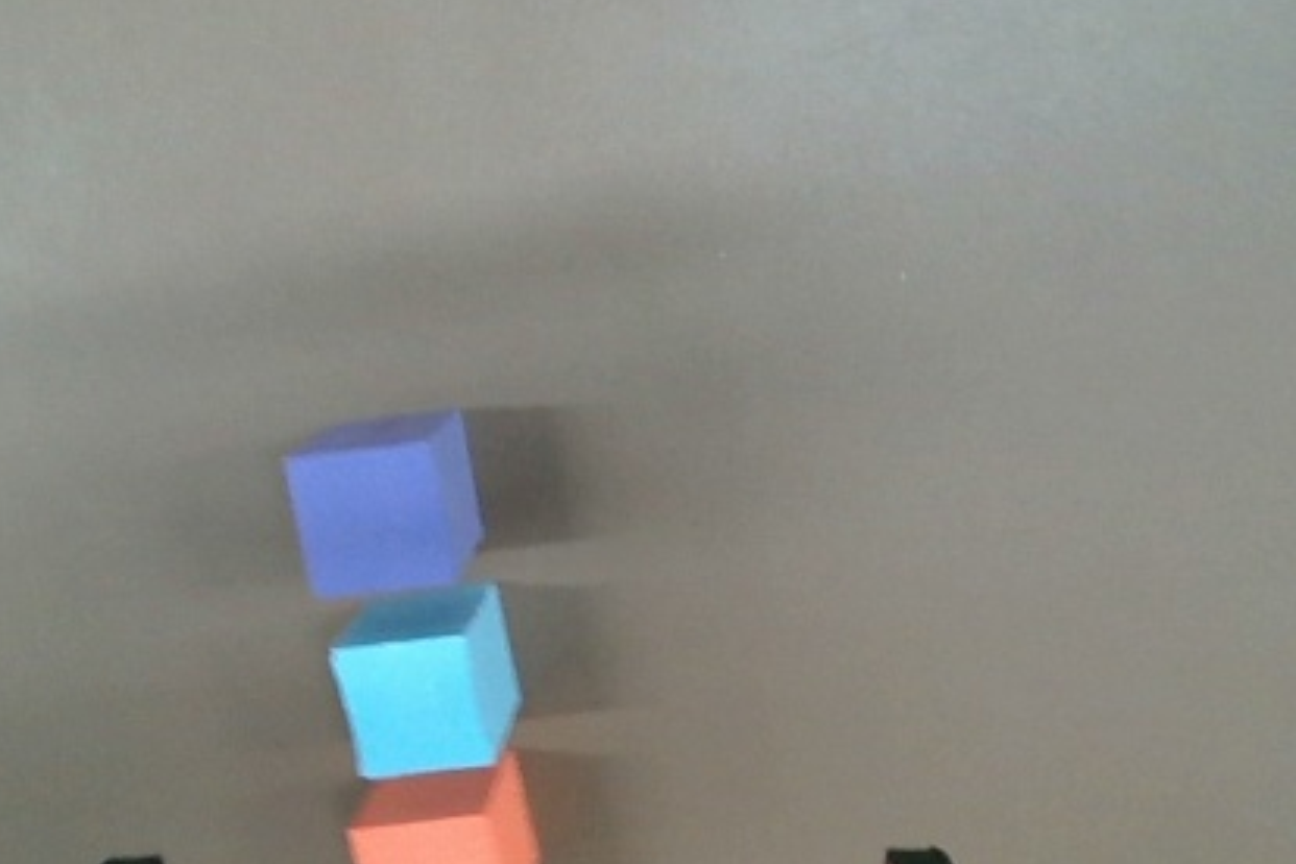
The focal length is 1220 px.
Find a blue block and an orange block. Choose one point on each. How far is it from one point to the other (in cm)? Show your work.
Blue block: at (424, 662), depth ≈ 50.6 cm
Orange block: at (446, 846), depth ≈ 52.5 cm
Difference in the image plane ≈ 8.4 cm
Depth difference = 52.5 − 50.6 = 1.9 cm
Straight-line distance = √(difference in the image plane² + depth difference²) = √(8.4² + 1.9²) = 8.6 cm
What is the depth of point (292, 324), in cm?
53.8
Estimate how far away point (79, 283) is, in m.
0.54
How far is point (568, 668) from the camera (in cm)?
56.7
